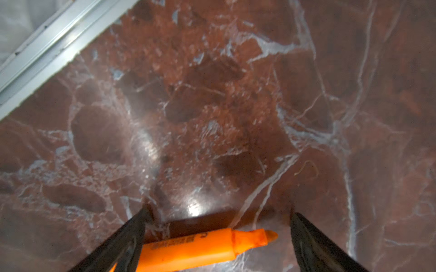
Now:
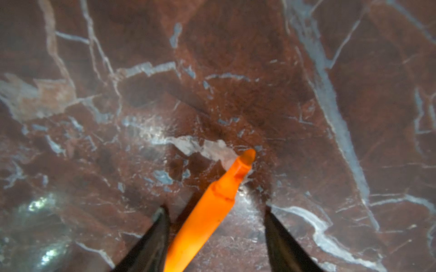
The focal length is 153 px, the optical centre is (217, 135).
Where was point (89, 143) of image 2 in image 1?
out of view
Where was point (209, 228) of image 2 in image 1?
out of view
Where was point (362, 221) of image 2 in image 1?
out of view
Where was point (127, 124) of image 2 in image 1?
out of view
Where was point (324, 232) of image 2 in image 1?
out of view
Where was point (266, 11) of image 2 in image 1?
out of view
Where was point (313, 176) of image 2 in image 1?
out of view
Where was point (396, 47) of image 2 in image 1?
out of view
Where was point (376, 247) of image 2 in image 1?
out of view
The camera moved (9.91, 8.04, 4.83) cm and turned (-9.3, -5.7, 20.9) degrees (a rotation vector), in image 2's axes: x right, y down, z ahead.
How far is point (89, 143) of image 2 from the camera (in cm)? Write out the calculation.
In image 1: out of view, so can't triangulate
Estimated depth ≈ 7.7 cm
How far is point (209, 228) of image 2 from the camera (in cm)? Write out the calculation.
In image 1: out of view, so can't triangulate
Estimated depth ≈ 8.3 cm
